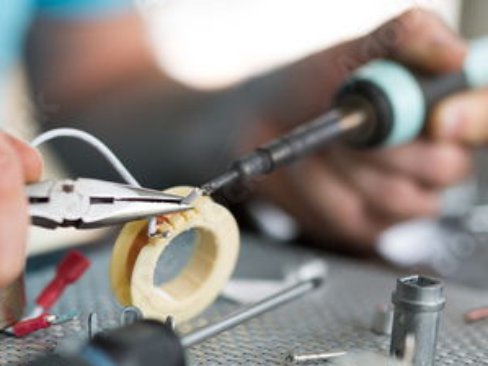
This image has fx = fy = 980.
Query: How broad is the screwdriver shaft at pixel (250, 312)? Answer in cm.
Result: It measures about 0.4 centimeters.
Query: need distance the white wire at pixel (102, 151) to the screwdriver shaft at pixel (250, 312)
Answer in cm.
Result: Around 7.8 centimeters, point to point.
